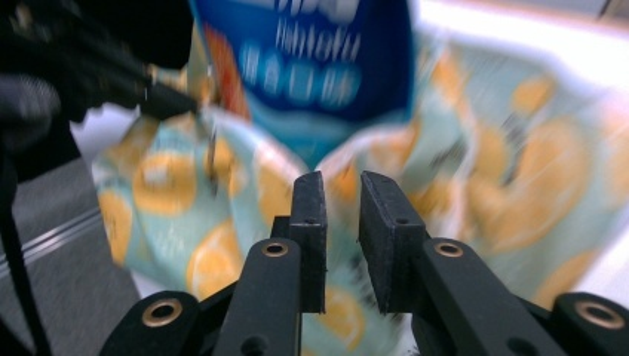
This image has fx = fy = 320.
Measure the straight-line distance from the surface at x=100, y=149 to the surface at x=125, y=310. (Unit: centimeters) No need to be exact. 80 centimetres.
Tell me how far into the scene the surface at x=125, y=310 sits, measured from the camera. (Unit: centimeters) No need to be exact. 89 centimetres.
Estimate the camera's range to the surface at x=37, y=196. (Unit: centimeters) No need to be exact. 122 centimetres.
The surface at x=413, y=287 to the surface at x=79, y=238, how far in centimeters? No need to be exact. 131 centimetres.
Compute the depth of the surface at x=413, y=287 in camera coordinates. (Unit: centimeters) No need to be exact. 7 centimetres.
